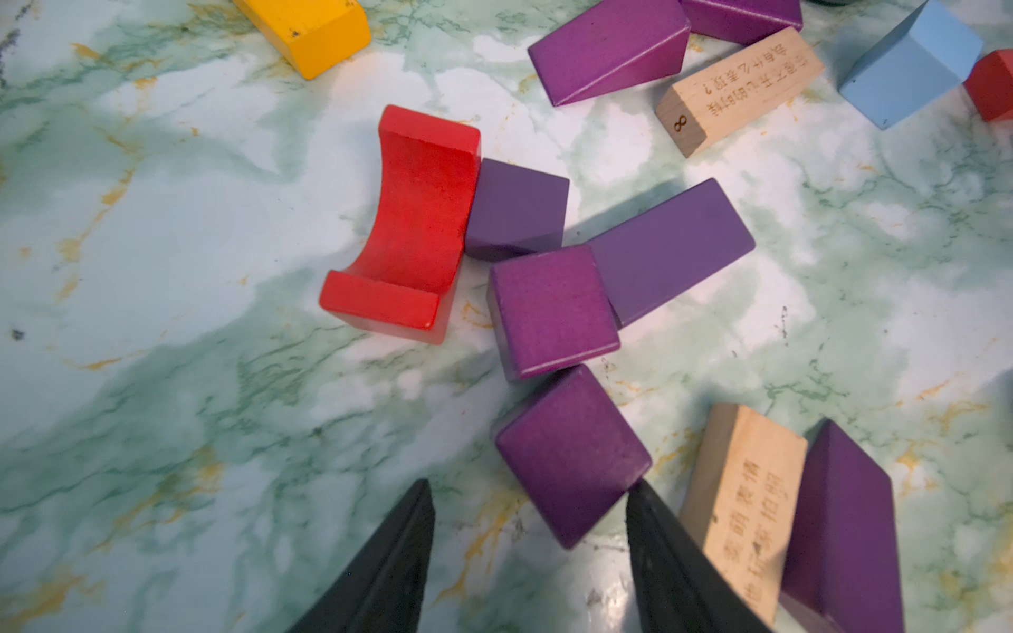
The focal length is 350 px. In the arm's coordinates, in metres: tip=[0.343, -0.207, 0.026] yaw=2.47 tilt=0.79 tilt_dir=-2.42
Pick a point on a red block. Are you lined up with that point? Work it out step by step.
Red block: pixel (392, 293)
Going straight down, the gripper lands at: (523, 496)
Error right in the picture ≈ -0.036 m
Error up in the picture ≈ 0.047 m
Picture right, in the arm's axes = (cos(yaw), sin(yaw)) = (cos(2.47), sin(2.47)) = (-0.783, 0.622)
Picture up, in the arm's axes = (-sin(yaw), cos(yaw)) = (-0.622, -0.783)
Move = error right × picture right + error up × picture up = -0.036 × (-0.783, 0.622) + 0.047 × (-0.622, -0.783) = (-0.001, -0.059) m
Goal = tip + move = (0.343, -0.207) + (-0.001, -0.059) = (0.342, -0.266) m
Distance to move = √((-0.001)² + (-0.059)²) = 0.059 m
Lined up (within 0.02 m)? 0.059 ≥ 0.02, so no
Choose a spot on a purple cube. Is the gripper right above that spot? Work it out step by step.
Purple cube: pixel (575, 453)
Going straight down, the gripper lands at: (523, 496)
Error right in the picture ≈ 0.012 m
Error up in the picture ≈ 0.011 m
Picture right, in the arm's axes = (cos(yaw), sin(yaw)) = (cos(2.47), sin(2.47)) = (-0.783, 0.622)
Picture up, in the arm's axes = (-sin(yaw), cos(yaw)) = (-0.622, -0.783)
Move = error right × picture right + error up × picture up = 0.012 × (-0.783, 0.622) + 0.011 × (-0.622, -0.783) = (-0.016, -0.001) m
Goal = tip + move = (0.343, -0.207) + (-0.016, -0.001) = (0.327, -0.208) m
Distance to move = √((-0.016)² + (-0.001)²) = 0.016 m
Lined up (within 0.02 m)? 0.016 < 0.02, so yes
